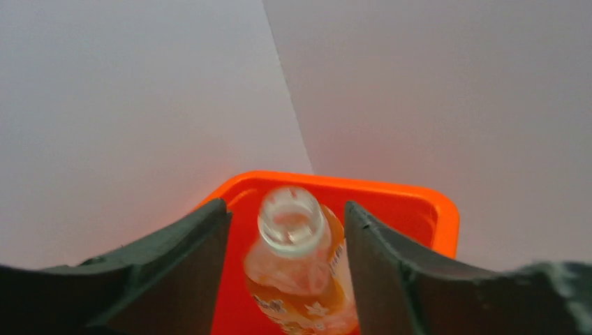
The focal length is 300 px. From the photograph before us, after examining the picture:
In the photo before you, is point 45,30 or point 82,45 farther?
point 82,45

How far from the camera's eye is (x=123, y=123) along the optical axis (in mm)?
321

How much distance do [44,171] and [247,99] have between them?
0.870 ft

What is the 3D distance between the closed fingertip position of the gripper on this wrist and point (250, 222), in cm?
30.0

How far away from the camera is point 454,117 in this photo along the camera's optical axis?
404 mm

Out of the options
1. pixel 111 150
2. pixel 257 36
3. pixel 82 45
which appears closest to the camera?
pixel 82 45

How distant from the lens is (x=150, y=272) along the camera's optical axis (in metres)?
0.072

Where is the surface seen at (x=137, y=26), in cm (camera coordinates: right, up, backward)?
(-16.8, 15.4, -32.0)

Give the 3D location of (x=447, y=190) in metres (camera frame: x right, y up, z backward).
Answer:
(0.242, -0.030, -0.477)

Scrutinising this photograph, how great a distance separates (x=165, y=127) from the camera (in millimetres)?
358

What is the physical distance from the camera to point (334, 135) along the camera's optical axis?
0.537 meters

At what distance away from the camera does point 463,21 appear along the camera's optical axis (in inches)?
12.93

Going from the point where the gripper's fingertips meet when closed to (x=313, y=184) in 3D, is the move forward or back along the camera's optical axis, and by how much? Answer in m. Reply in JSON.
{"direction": "forward", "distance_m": 0.232}

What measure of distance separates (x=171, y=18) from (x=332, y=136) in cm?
30.9

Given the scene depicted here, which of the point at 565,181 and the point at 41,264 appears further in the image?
the point at 565,181

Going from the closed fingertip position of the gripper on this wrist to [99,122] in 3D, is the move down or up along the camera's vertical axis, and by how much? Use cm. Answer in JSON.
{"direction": "up", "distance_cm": 6.6}

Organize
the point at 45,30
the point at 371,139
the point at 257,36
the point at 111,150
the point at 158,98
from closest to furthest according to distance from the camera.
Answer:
1. the point at 45,30
2. the point at 111,150
3. the point at 158,98
4. the point at 257,36
5. the point at 371,139

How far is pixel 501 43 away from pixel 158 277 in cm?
39.5

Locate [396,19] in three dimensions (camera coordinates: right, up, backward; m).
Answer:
(0.123, 0.183, -0.362)

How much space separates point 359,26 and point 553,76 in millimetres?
224

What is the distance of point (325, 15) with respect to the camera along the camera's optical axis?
0.409 m

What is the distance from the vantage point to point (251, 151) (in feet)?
1.562

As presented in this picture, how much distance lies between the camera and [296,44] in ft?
1.517

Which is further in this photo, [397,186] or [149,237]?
[397,186]

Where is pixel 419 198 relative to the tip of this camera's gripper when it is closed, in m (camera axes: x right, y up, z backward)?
(0.133, -0.011, -0.159)

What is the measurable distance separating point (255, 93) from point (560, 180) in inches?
16.77

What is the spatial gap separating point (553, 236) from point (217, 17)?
552 mm
